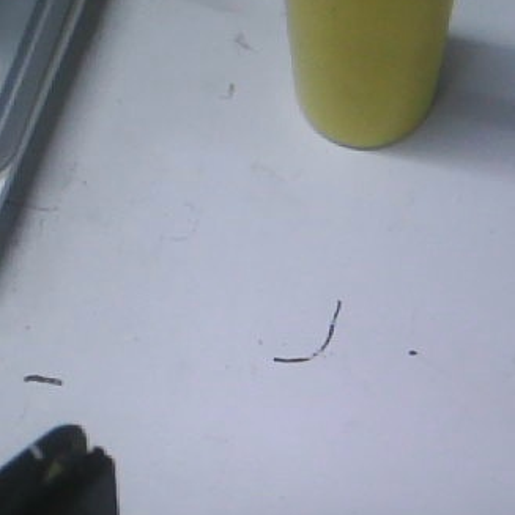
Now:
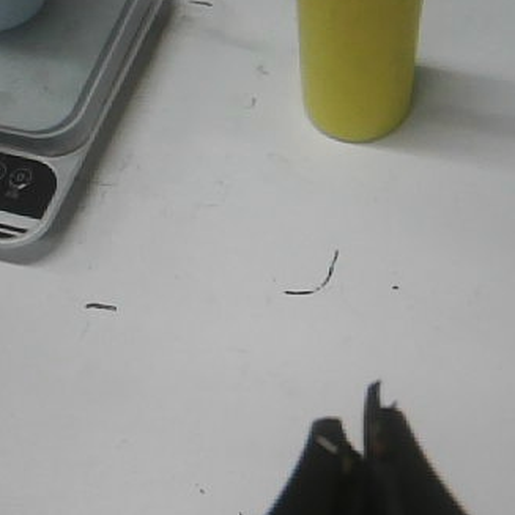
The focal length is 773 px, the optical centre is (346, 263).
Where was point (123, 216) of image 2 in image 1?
[68, 253]
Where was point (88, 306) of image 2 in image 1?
[28, 379]
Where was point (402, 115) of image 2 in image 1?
[424, 112]
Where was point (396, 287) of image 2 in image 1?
[413, 352]
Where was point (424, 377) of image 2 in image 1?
[449, 474]
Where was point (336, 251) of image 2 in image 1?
[338, 302]
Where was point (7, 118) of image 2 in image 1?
out of view
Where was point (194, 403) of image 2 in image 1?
[163, 512]
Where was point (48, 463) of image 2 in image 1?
out of view
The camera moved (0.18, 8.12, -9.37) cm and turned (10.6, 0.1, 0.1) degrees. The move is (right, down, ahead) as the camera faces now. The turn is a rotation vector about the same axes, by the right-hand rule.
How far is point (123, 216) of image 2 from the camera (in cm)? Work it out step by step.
In image 1: (68, 253)
Lens distortion: small
Without the rotation = (68, 253) rotated by (-10.6, -0.1, -0.1) degrees = (62, 398)
Parallax in y = 398 - 216 = 182 px
Pixels from centre = 398 - 263 = 135 px
Depth = (focal length · move down - pixels from centre · move ahead) / parallax = (773 · 8.12 - 135 · (-9.37)) / 182 = (6276.76 - (-1264.95)) / 182 = 7541.71 / 182 = 41.4 cm
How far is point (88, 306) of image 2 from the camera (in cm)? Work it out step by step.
In image 1: (28, 379)
Lens distortion: small
Without the rotation = (28, 379) rotated by (-10.6, -0.1, -0.1) degrees = (12, 532)
Parallax in y = 532 - 306 = 226 px
Pixels from centre = 532 - 263 = 269 px
Depth = (focal length · move down - pixels from centre · move ahead) / parallax = (773 · 8.12 - 269 · (-9.37)) / 226 = (6276.76 - (-2520.53)) / 226 = 8797.29 / 226 = 38.9 cm
